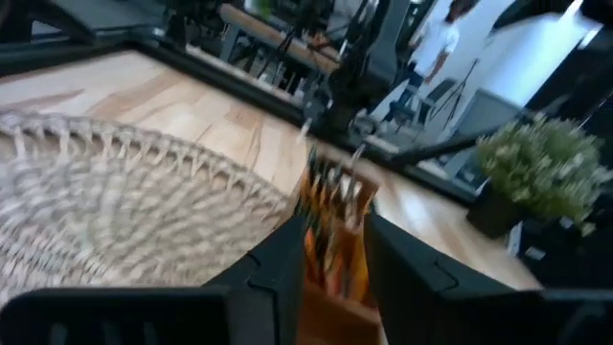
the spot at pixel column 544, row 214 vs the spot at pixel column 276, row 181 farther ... spot at pixel column 544, row 214
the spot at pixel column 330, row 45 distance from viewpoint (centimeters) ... 208.6
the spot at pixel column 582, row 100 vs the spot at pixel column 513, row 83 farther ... spot at pixel column 513, row 83
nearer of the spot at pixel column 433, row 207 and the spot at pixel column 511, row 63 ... spot at pixel column 433, row 207
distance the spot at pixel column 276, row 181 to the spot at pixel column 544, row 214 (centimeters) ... 44.6
